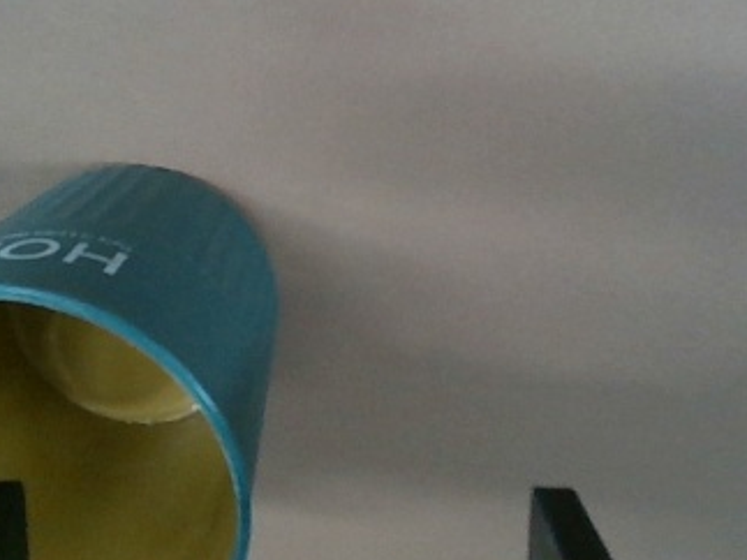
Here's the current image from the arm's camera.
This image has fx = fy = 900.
Is 74 millimeters more than the distance from the fingertips to the cup seen at (x=40, y=413)? Yes or no?
no
